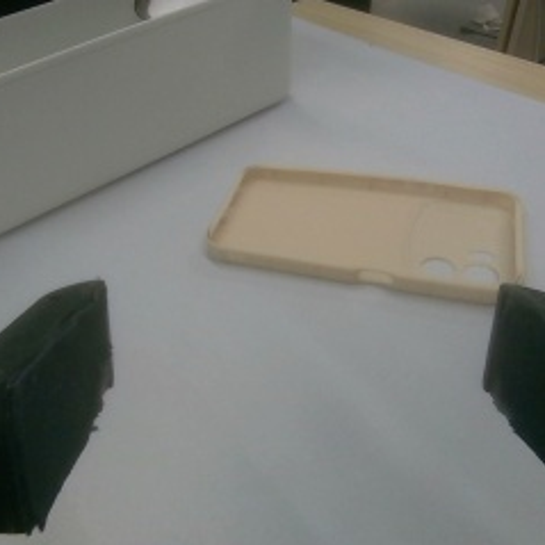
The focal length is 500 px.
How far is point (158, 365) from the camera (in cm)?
23.9
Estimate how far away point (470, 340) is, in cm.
23.0
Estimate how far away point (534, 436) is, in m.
0.084
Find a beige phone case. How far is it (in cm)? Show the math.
Pixel: (375, 229)
Endpoints: (223, 209), (523, 252)
Span in the image = √((523 − 223)² + (252 − 209)²) = 303 px
Physical span ≈ 17.0 cm
Depth = focal length × physical span / span in the image = 500 × 17.0 / 303 = 28.1 cm
